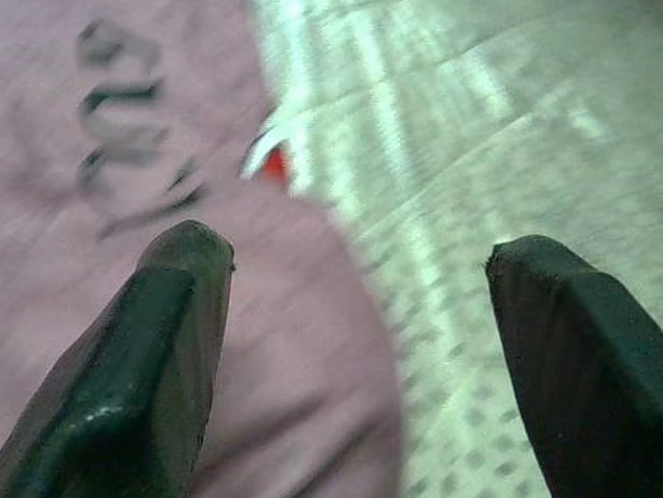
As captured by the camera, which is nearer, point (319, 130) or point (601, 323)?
point (601, 323)

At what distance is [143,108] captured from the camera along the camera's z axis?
0.259 metres

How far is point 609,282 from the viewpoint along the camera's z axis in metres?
0.077

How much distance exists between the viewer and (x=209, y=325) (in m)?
0.084

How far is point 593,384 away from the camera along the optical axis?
6.7 centimetres

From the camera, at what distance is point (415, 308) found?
291 millimetres

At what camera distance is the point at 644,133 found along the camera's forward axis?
1.944 ft

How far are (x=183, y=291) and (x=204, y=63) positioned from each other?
26.5 cm

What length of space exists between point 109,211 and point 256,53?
0.161m

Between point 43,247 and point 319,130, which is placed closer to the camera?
point 43,247

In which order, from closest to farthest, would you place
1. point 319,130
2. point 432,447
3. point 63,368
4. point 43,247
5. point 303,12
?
1. point 63,368
2. point 43,247
3. point 432,447
4. point 319,130
5. point 303,12

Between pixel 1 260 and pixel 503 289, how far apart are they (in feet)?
0.537

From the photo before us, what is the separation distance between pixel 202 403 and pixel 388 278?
22.1 centimetres

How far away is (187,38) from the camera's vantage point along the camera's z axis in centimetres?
31.3

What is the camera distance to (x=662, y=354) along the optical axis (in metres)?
0.064

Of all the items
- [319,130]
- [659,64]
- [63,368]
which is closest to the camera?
[63,368]

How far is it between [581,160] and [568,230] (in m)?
0.118

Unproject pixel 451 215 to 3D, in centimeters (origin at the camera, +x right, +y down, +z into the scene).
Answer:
(8.0, -2.3, 36.0)

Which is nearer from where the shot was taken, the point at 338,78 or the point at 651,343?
the point at 651,343

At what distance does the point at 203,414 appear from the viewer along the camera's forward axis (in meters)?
0.085

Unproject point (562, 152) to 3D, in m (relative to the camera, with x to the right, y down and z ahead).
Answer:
(0.208, -0.087, 0.482)

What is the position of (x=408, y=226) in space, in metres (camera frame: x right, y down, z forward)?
(0.048, -0.014, 0.333)

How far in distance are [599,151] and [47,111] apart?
0.479 metres
